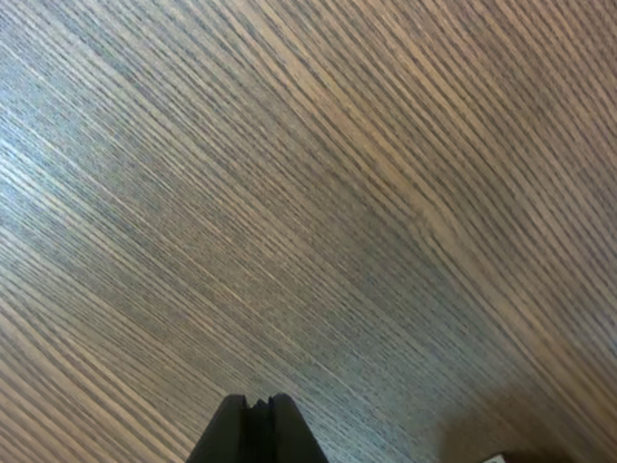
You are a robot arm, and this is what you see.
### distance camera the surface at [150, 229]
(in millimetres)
169 mm

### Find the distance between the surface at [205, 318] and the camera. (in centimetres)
18.2 cm

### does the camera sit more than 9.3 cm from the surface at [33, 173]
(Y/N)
Y

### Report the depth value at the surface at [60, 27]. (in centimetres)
14.6 cm

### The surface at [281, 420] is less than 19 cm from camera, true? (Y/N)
Y

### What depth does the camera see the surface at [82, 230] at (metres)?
0.169 m

